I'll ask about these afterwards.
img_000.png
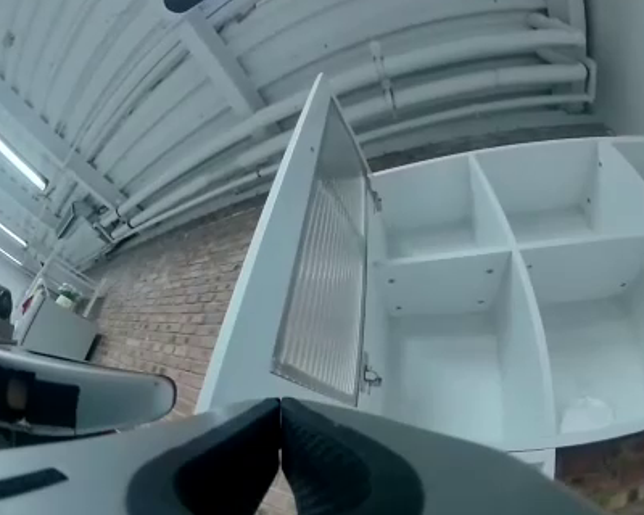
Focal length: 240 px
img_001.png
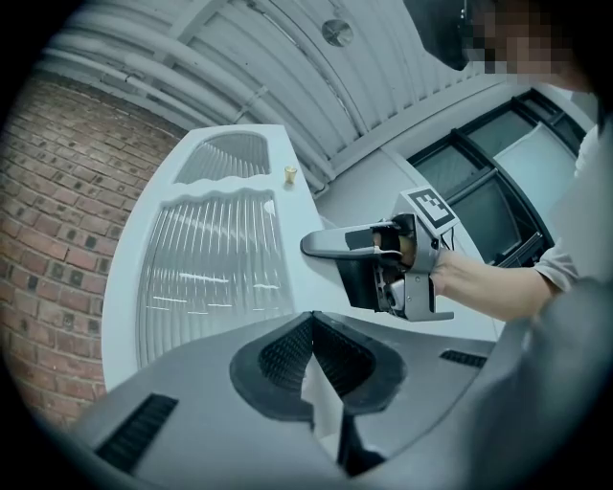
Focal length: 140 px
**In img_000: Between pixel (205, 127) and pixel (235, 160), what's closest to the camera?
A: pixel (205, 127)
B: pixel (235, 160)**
B

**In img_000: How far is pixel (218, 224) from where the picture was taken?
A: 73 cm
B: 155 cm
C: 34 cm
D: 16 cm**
B

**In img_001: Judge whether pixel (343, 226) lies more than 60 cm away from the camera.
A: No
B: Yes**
B

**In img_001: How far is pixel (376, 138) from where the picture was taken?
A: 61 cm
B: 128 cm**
B

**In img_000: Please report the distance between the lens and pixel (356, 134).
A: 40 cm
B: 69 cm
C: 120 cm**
C

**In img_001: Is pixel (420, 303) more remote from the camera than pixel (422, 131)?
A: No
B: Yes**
A

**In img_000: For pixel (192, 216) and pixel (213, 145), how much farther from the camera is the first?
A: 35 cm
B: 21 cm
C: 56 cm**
C

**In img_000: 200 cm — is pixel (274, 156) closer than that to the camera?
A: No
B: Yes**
B

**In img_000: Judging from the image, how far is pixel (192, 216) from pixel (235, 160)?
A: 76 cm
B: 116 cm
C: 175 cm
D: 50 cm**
A

